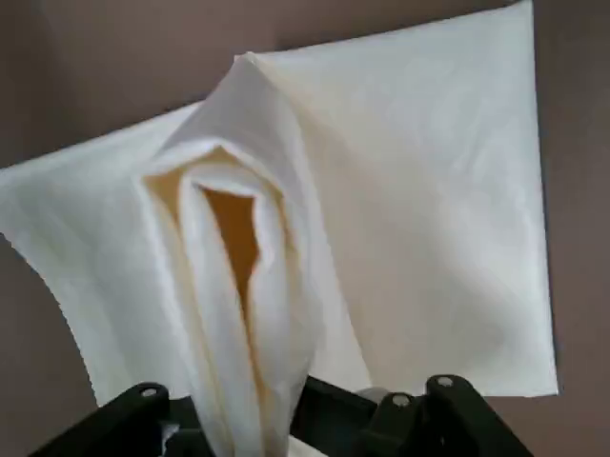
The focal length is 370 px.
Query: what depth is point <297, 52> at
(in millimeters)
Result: 220 mm
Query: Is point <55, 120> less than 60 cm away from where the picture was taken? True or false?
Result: True
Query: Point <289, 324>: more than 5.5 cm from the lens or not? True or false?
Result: True
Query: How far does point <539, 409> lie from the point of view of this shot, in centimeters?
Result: 27.3 cm
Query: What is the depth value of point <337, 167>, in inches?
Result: 9.2 in
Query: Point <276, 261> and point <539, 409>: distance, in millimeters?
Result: 277 mm
